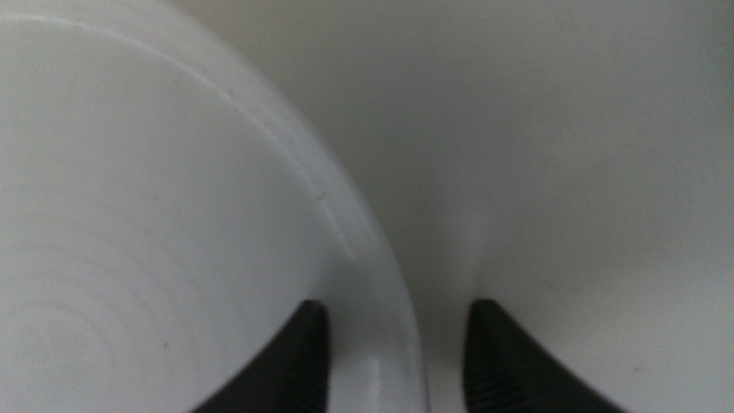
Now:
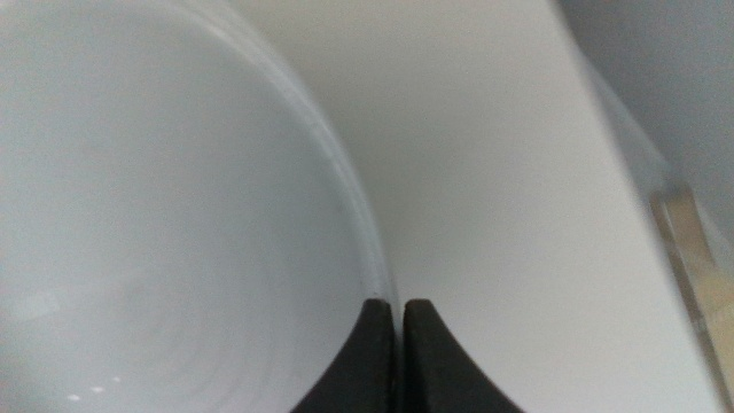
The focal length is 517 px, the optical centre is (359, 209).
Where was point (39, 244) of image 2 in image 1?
out of view
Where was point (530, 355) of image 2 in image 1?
out of view
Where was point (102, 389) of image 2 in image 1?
out of view
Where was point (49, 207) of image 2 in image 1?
out of view
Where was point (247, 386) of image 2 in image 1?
out of view
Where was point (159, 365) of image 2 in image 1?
out of view
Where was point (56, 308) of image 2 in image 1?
out of view
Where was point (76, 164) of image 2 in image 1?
out of view
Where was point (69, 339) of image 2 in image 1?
out of view
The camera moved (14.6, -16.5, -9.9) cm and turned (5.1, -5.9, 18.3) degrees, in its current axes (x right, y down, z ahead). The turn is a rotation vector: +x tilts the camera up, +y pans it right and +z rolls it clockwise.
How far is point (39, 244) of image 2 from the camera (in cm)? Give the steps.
Same point in image 1: out of view, so can't triangulate
Estimated depth ≈ 15.8 cm
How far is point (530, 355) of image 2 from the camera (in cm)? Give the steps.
Same point in image 1: out of view, so can't triangulate
Estimated depth ≈ 16.4 cm
